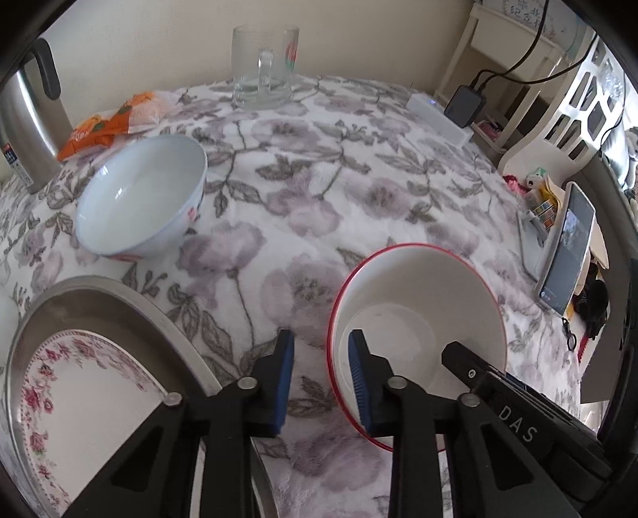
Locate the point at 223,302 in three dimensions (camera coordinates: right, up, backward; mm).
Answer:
(-66, -30, -159)

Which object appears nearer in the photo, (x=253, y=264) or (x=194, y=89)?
(x=253, y=264)

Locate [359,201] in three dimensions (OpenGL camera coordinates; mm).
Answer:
(36, 51, -214)

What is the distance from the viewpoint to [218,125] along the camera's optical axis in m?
0.24

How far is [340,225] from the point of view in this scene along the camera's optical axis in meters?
0.20

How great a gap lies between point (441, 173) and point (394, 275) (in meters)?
0.20

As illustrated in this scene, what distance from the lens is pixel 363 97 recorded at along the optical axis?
1.086 feet

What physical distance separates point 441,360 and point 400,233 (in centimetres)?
11.3

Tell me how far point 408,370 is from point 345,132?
0.25 metres

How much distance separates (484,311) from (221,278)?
18.0 centimetres

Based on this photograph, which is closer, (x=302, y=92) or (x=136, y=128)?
(x=136, y=128)

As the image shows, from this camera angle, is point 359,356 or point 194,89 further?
point 194,89

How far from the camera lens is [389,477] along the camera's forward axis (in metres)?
0.12

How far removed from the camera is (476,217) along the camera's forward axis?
24.3 centimetres

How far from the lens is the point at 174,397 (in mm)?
61

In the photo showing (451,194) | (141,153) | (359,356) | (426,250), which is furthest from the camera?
(451,194)

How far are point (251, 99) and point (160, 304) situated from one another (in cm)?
26.0

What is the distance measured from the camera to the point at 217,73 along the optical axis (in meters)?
0.32

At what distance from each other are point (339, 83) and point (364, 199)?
28.3cm

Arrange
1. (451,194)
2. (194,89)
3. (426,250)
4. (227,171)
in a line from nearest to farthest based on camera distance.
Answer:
(426,250) < (227,171) < (451,194) < (194,89)

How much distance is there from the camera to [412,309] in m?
0.17

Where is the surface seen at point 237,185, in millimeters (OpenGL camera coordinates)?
(-72, 67, -206)

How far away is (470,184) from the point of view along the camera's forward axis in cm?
27.2
